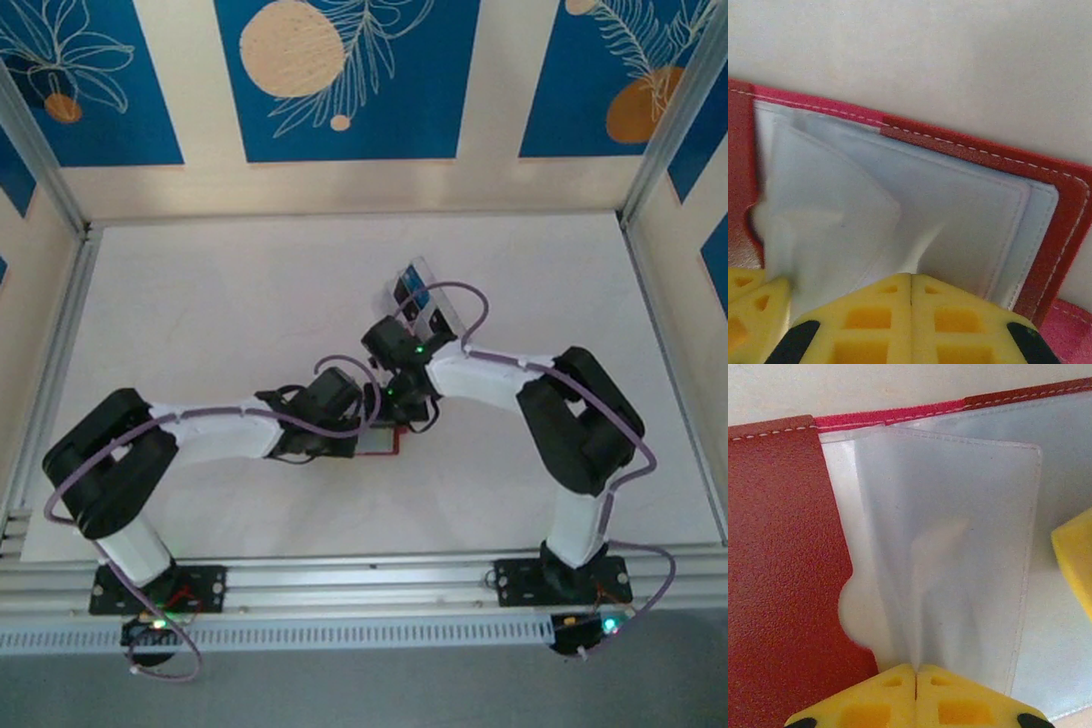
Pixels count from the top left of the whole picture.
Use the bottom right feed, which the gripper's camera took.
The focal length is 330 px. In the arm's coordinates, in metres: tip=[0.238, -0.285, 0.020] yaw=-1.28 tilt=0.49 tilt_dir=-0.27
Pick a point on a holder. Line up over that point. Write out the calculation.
Holder: at (738, 579)
Where the gripper would land: (914, 677)
Gap right in the image ≈ -0.047 m
Gap up in the image ≈ 0.032 m
Image right, in the arm's axes = (cos(yaw), sin(yaw)) = (cos(-1.28), sin(-1.28)) = (0.287, -0.958)
Image up, in the arm's axes = (-sin(yaw), cos(yaw)) = (0.958, 0.287)
Move = gap right * image right + gap up * image up = -0.047 * (0.287, -0.958) + 0.032 * (0.958, 0.287) = (0.017, 0.054) m
Target = tip + move = (0.238, -0.285) + (0.017, 0.054) = (0.255, -0.231) m
Length of the move = sqrt(0.017^2 + 0.054^2) = 0.057 m
Lined up already (within 0.02 m)? 0.057 >= 0.02, so no
